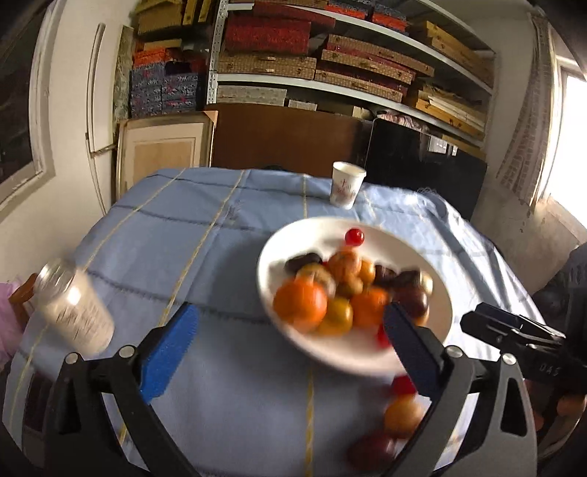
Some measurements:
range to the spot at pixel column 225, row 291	253 mm
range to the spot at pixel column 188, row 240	313 mm
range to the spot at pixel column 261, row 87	1057 mm
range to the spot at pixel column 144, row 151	1044 mm
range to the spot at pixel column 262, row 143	1173 mm
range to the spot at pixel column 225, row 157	1193 mm
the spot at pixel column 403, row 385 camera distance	157 mm
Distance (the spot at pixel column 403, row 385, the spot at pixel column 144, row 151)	1464 mm
